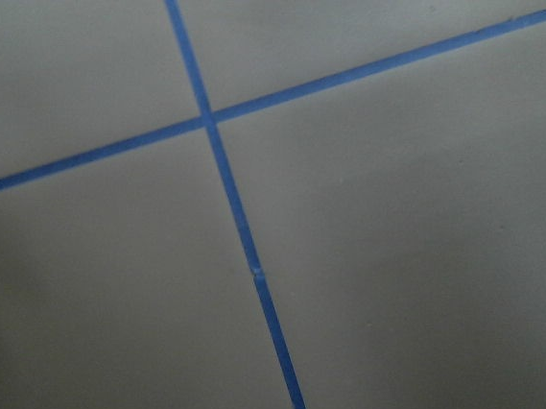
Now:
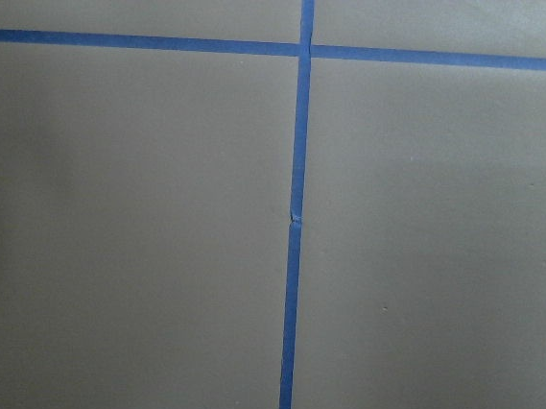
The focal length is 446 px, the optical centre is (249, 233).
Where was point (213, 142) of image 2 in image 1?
[156, 231]
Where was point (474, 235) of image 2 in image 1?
[425, 227]
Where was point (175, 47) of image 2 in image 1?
[91, 160]
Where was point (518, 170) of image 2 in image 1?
[442, 153]
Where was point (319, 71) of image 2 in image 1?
[228, 133]
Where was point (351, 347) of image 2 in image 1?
[352, 370]
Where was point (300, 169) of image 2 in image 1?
[244, 226]
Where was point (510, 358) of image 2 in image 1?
[503, 327]
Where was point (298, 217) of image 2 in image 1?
[259, 269]
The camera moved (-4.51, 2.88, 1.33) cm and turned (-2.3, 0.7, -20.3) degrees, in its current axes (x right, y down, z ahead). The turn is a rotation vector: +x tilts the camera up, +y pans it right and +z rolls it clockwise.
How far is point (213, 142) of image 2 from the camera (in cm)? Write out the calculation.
Same point in image 1: (156, 231)
Lens distortion: small
With the camera's turn undone = (156, 231) rotated by (2.3, -0.7, 20.3) degrees = (160, 180)
Disparity in x = 160 - 213 = -53 px
Pixels from centre = 160 - 249 = -89 px
Depth = (focal length * move right - pixels from centre * move ahead) / disparity = (446 * (-4.51) - (-89) * 1.33) / (-53) = (-2011.46 - (-118.37)) / (-53) = -1893.09 / (-53) = 35.7 cm
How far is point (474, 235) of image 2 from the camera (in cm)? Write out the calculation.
Same point in image 1: (425, 227)
Lens distortion: small
With the camera's turn undone = (425, 227) rotated by (2.3, -0.7, 20.3) degrees = (413, 270)
Disparity in x = 413 - 474 = -61 px
Pixels from centre = 413 - 249 = 164 px
Depth = (focal length * move right - pixels from centre * move ahead) / disparity = (446 * (-4.51) - 164 * 1.33) / (-61) = (-2011.46 - 218.12) / (-61) = -2229.58 / (-61) = 36.6 cm
